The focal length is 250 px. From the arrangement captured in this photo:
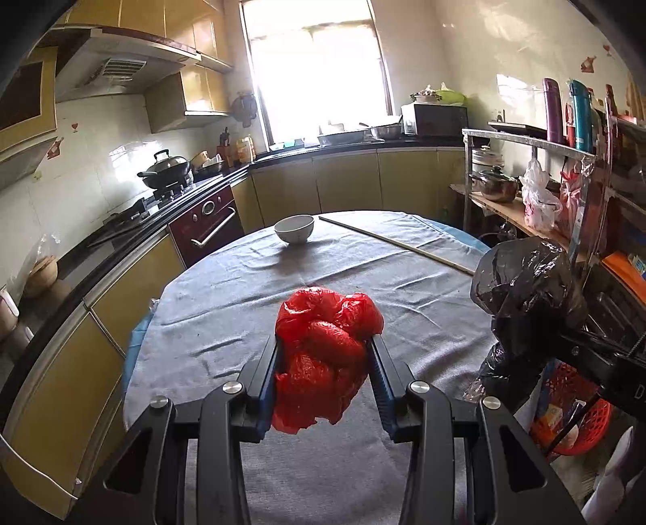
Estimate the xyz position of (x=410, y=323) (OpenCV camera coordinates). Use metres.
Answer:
(0.138, 0.073, 0.371)

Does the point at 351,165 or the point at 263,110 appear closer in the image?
the point at 351,165

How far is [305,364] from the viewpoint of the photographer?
101 millimetres

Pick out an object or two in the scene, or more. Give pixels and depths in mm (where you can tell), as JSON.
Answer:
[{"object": "long thin stick", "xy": [397, 243], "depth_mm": 588}, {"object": "crumpled red plastic bag", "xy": [323, 355], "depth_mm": 105}, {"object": "white bowl", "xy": [294, 228]}, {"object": "stove", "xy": [162, 194]}, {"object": "metal shelf rack", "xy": [534, 142]}, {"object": "round table", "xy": [250, 299], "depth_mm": 498}]

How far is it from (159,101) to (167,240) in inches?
46.43

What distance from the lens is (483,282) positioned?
134mm

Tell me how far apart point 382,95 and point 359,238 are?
1.880 m

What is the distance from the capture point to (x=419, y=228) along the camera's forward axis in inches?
25.29

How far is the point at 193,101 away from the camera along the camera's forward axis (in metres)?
1.153

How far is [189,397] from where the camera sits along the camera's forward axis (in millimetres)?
307

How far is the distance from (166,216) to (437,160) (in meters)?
1.576

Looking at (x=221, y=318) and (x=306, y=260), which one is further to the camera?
(x=306, y=260)

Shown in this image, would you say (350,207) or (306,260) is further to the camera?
(350,207)

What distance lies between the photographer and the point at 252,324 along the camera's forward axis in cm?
43.2

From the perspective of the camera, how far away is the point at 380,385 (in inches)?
3.41

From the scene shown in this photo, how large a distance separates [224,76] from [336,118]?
109.9 cm

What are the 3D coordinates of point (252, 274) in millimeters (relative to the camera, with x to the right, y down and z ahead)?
(-168, -8, 585)

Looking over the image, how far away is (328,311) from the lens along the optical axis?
0.392 feet
